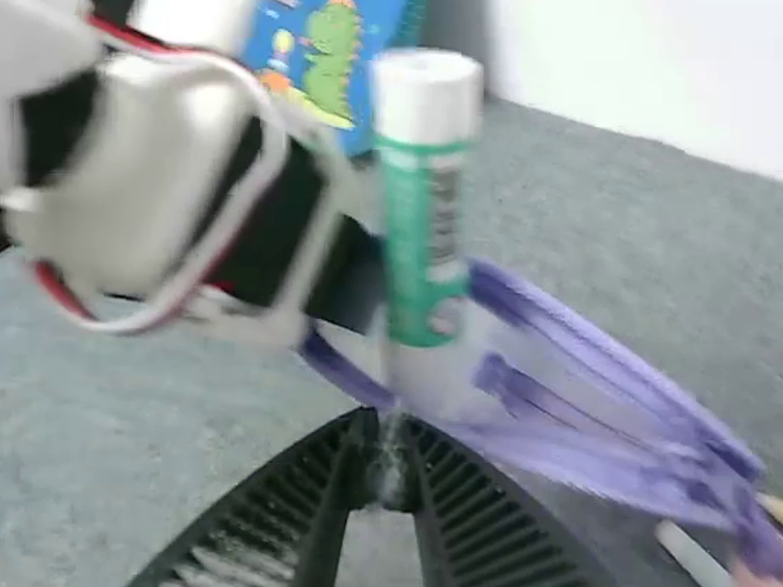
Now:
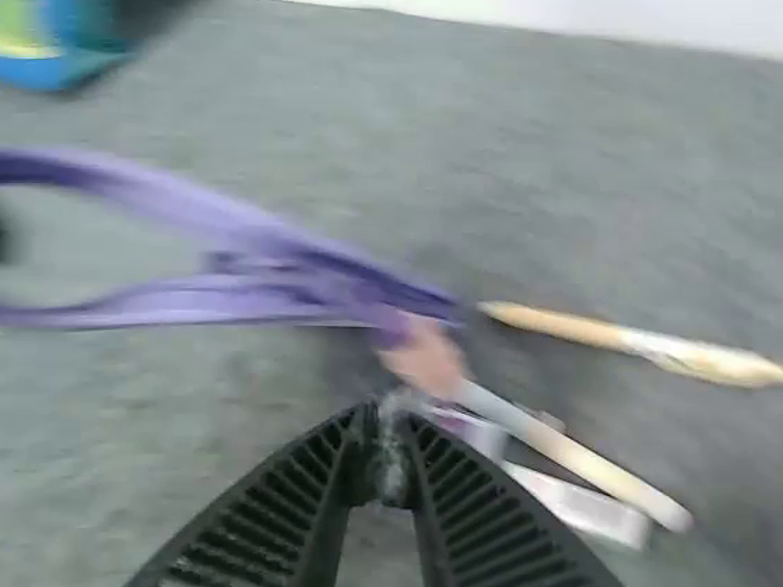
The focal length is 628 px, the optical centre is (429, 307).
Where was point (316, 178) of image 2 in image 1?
[574, 296]
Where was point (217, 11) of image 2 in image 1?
[498, 114]
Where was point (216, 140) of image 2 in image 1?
[479, 234]
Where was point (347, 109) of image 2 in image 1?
[616, 234]
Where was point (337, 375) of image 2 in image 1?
[568, 515]
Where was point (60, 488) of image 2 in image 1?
hidden
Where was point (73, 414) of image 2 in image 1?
hidden
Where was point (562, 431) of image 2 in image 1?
out of view
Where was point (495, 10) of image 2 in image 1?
out of view
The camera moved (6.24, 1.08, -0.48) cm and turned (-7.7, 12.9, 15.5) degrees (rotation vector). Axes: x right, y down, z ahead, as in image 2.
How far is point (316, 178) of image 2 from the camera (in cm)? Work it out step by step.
In image 1: (574, 296)
Lens distortion: small
Corrected for the turn = (574, 296) rotated by (7.7, -12.9, -15.5) degrees = (413, 194)
Shift in x = 413 - 316 = 97 px
Pixels from centre = 413 - 429 = -16 px
Depth = (focal length * move right - pixels from centre * move ahead) / shift = (628 * 6.24 - (-16) * (-0.48)) / 97 = (3918.72 - 7.68) / 97 = 3911.04 / 97 = 40.3 cm
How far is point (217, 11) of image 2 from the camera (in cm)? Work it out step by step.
In image 1: (498, 114)
Lens distortion: small
Corrected for the turn = (498, 114) rotated by (7.7, -12.9, -15.5) degrees = (288, 22)
Shift in x = 288 - 217 = 71 px
Pixels from centre = 288 - 429 = -141 px
Depth = (focal length * move right - pixels from centre * move ahead) / shift = (628 * 6.24 - (-141) * (-0.48)) / 71 = (3918.72 - 67.68) / 71 = 3851.04 / 71 = 54.2 cm
